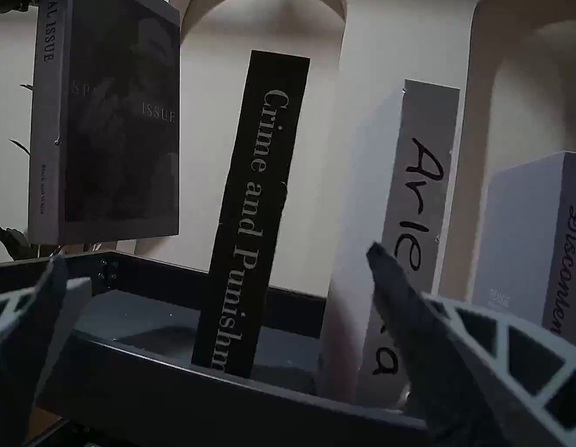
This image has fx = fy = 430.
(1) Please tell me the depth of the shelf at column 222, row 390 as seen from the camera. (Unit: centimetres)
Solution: The shelf at column 222, row 390 sits about 26.1 cm away.
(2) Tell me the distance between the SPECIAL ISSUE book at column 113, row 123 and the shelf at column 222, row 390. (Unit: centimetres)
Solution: Roughly 25.9 cm in a straight line.
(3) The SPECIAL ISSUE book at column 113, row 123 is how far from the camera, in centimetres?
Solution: Depth: 37.8 cm.
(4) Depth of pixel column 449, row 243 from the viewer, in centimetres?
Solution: The camera is 179.6 cm from pixel column 449, row 243.
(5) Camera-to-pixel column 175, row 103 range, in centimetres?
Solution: Maybe 47.3 cm.
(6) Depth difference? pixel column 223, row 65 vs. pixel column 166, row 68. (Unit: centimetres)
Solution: Close to 145.6 cm.
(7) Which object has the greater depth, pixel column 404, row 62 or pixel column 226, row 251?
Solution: My answer is pixel column 404, row 62.
